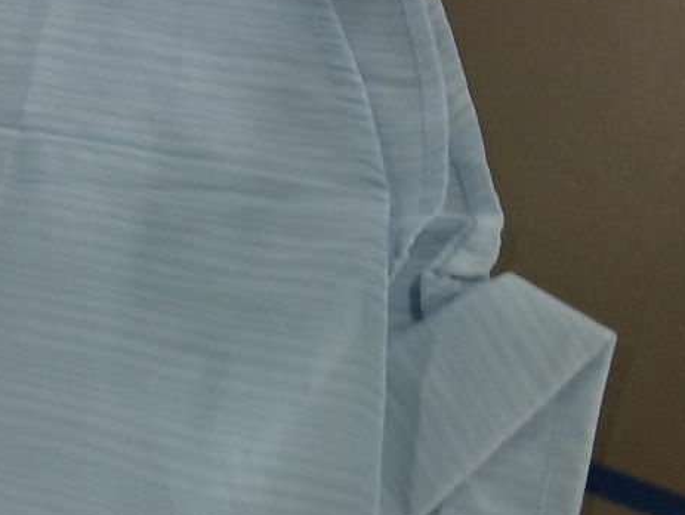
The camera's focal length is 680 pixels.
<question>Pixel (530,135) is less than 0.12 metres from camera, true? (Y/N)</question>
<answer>N</answer>
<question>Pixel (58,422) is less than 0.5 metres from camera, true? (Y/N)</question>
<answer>Y</answer>
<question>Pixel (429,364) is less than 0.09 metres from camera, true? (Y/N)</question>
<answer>N</answer>
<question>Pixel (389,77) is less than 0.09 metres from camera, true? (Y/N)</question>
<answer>N</answer>
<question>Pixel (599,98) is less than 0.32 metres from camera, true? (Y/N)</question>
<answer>Y</answer>
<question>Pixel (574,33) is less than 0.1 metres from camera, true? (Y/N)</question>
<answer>N</answer>
